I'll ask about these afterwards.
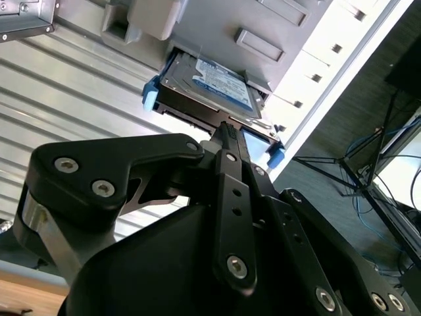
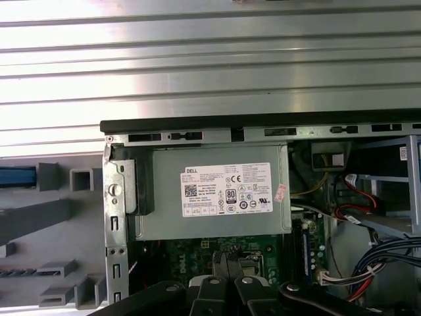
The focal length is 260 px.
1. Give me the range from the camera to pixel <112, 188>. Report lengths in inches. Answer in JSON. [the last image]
{"result_in": 8.2}
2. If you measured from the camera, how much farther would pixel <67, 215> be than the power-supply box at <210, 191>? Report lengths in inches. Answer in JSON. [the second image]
{"result_in": 5.6}
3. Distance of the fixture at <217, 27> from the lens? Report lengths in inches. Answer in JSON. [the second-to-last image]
{"result_in": 11.6}
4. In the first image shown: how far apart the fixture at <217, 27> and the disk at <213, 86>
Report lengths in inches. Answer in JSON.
{"result_in": 4.2}
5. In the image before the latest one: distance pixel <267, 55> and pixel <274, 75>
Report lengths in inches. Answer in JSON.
{"result_in": 1.1}
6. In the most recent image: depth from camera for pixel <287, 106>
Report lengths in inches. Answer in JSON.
{"result_in": 15.2}
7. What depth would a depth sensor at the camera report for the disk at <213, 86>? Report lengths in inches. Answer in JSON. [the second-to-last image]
{"result_in": 9.0}
